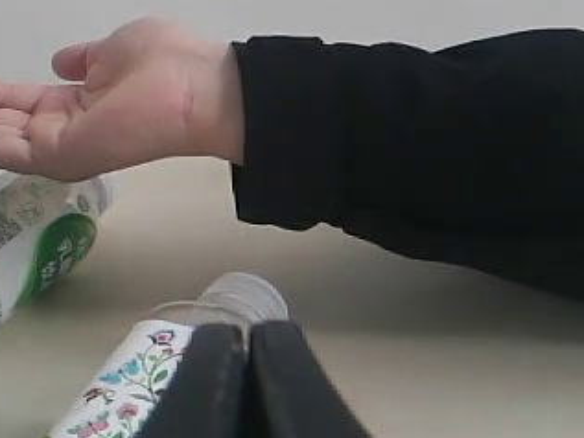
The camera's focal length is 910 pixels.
how far away is the floral bottle at column 100, row 422 from the camera in this shot
Use cm. Round it. Tell me briefly. Answer: Roughly 32 centimetres.
What is the depth value of pixel column 343, row 420? Use cm. Round it. Tell me briefly. Answer: Its depth is about 9 centimetres.
From the camera, how far is pixel column 527, row 311? Use cm. Round it. Tell me briefly. Answer: About 47 centimetres.
What's farther from the viewpoint: pixel column 279, row 236 or pixel column 163, row 380? Tell me briefly. Answer: The more distant is pixel column 279, row 236.
What is the true 3D distance from the floral bottle at column 100, row 422 to pixel column 163, row 278? Use cm. Round it. Tell me briefly. Answer: Around 19 centimetres, point to point.
How much is the distance from pixel column 343, row 420 to pixel column 163, row 50? Use cm. Round it. Tell me briefly. Answer: Roughly 33 centimetres.
How far away does pixel column 546, row 284 sit from the point where this was shot? Use cm. Round it. Tell me briefly. Answer: Depth: 42 centimetres.
